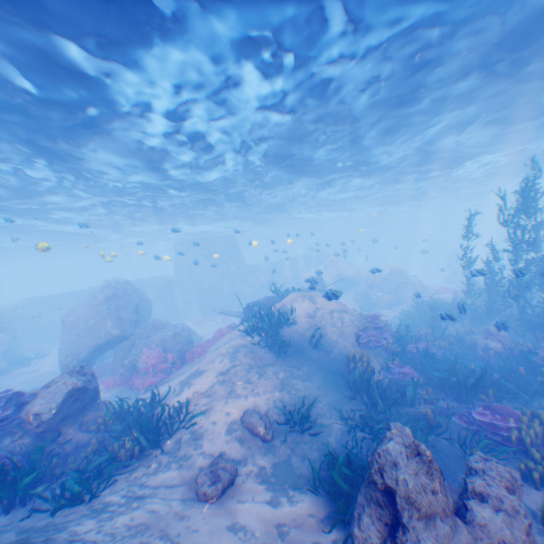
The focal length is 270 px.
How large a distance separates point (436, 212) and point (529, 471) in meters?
61.5

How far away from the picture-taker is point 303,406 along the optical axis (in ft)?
30.6

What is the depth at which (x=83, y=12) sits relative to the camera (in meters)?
7.19

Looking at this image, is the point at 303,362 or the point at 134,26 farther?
the point at 303,362

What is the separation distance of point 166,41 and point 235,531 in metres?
12.7

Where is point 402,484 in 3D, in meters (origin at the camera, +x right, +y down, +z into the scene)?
(2.07, 3.37, 4.31)

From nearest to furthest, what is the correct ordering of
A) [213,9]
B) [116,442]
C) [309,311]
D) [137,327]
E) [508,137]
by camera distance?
1. [213,9]
2. [116,442]
3. [309,311]
4. [137,327]
5. [508,137]

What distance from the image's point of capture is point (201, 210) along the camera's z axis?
3064 cm

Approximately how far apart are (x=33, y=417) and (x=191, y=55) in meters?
12.2

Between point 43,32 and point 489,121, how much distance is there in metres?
21.9

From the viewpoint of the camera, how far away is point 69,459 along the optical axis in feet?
25.6

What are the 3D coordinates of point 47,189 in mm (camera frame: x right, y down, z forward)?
(-15821, -5772, 19141)

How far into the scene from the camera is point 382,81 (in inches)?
456

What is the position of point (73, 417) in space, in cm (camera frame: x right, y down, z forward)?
(-650, 477, 891)

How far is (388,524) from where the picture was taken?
4426 mm

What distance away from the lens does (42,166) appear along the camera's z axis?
50.9ft

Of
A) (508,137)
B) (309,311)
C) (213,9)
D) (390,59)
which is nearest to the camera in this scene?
(213,9)

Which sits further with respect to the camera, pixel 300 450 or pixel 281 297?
pixel 281 297

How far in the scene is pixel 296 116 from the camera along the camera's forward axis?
44.2 feet

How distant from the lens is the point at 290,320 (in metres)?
13.7

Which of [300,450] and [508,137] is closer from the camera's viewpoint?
[300,450]

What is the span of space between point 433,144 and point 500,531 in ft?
71.0

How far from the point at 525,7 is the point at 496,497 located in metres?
13.7
